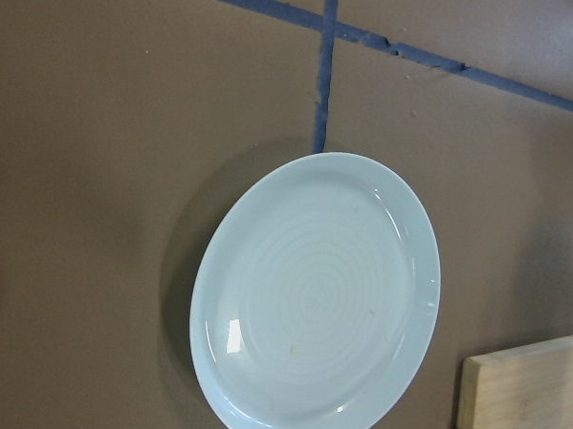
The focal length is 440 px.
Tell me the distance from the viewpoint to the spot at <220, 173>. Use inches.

I'd say 9.8 inches.

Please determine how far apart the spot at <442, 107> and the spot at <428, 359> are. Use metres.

Around 0.196 metres, point to point.

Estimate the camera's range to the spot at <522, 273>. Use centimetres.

The spot at <522, 273> sits about 40.8 centimetres away.

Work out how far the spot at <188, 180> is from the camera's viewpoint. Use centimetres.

About 24.0 centimetres from the camera.

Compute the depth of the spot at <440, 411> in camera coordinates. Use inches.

14.3 inches or so.

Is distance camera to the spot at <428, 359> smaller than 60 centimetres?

yes

